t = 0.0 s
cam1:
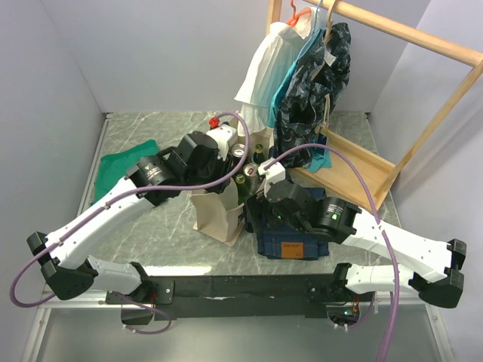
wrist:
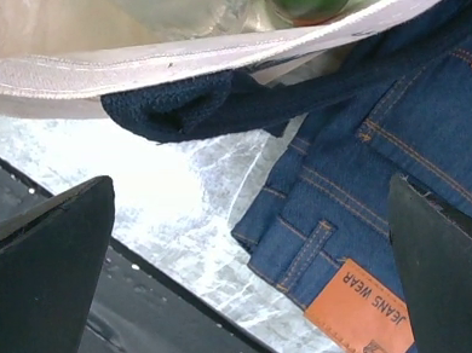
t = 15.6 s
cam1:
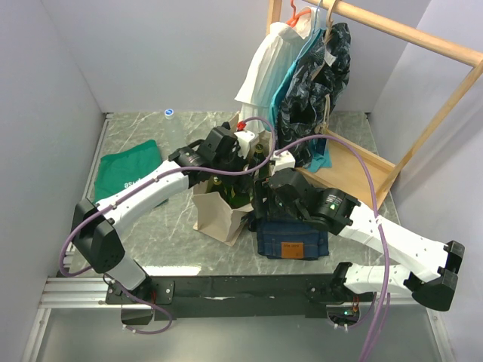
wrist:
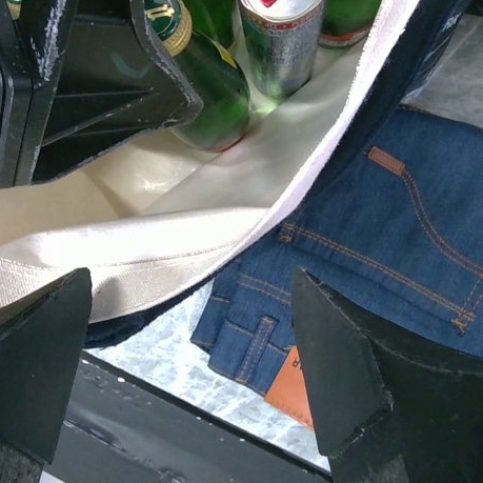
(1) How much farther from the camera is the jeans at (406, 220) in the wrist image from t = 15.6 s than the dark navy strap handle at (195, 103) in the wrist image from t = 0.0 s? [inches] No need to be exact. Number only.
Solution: 7
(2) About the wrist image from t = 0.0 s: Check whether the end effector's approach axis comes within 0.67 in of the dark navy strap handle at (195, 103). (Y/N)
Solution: N.
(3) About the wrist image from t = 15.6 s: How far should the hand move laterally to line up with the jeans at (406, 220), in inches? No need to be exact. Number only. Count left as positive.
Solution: -6
